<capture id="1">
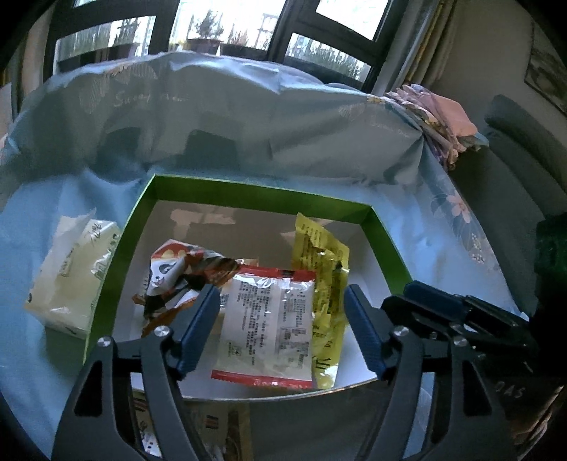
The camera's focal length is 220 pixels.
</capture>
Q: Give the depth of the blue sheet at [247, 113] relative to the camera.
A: 14.4 in
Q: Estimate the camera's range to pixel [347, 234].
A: 11.2 in
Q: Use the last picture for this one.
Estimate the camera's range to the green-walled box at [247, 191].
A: 9.2 in
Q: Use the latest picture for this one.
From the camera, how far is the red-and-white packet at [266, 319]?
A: 5.9 in
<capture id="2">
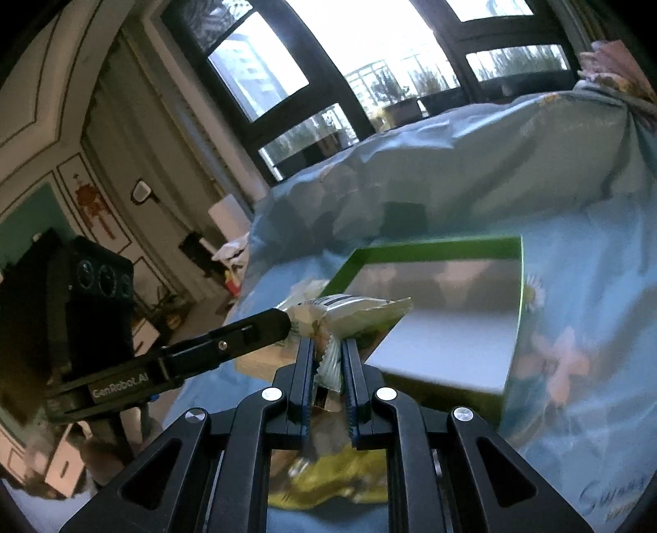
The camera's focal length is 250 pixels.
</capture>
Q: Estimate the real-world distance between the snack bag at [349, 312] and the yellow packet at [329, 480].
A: 6.9 in
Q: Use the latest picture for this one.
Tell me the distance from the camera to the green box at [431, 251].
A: 13.2 in
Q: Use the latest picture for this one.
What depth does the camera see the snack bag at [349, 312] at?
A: 5.1 in
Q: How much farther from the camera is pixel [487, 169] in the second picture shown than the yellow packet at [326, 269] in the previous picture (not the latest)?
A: 8.2 in
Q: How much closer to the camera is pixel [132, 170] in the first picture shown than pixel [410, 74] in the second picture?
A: 22.4 in
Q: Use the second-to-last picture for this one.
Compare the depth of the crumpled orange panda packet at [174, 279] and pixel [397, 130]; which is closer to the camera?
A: the crumpled orange panda packet at [174, 279]
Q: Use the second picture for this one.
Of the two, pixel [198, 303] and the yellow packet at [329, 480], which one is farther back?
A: pixel [198, 303]
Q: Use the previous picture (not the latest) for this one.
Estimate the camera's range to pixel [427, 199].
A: 20.8 in
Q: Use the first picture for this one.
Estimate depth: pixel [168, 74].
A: 11.1 in
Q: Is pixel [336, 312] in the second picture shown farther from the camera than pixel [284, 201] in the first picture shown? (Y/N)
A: N
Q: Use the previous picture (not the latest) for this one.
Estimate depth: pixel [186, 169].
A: 13.4 in
